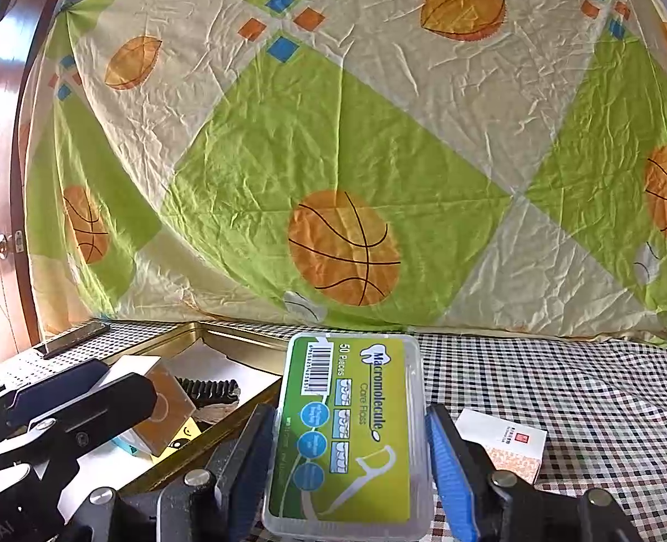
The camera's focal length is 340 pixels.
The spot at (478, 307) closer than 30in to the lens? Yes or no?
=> yes
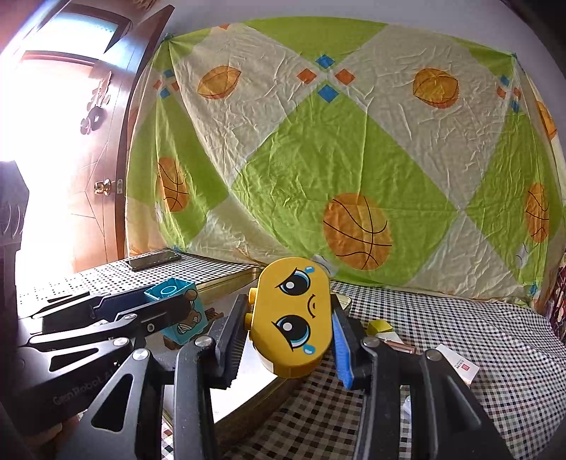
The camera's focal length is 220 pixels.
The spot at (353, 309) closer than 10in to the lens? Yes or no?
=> no
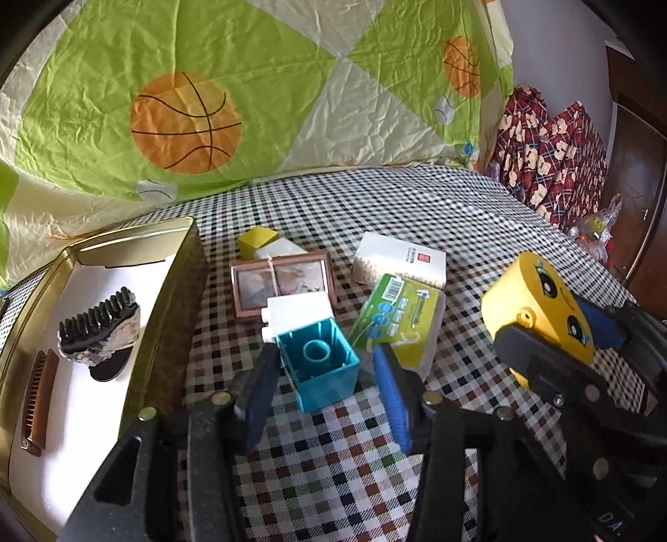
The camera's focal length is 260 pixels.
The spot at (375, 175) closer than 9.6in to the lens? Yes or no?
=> no
